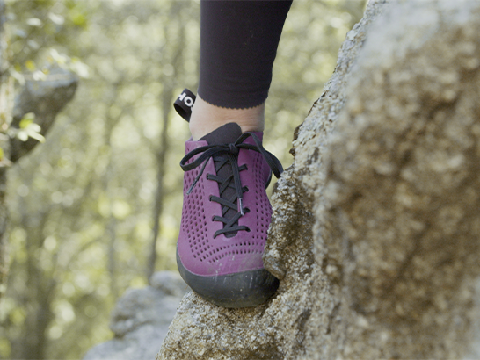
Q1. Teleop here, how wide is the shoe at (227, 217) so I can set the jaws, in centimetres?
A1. roughly 8.2 cm

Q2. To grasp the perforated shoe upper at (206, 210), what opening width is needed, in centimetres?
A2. roughly 8.1 cm

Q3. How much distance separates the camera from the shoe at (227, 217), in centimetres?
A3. roughly 60.6 cm

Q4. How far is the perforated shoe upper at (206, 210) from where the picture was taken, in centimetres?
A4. roughly 61.2 cm

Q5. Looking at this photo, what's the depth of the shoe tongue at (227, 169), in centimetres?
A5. roughly 62.4 cm

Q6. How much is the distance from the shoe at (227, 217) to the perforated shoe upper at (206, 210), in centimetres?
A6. roughly 2.2 cm

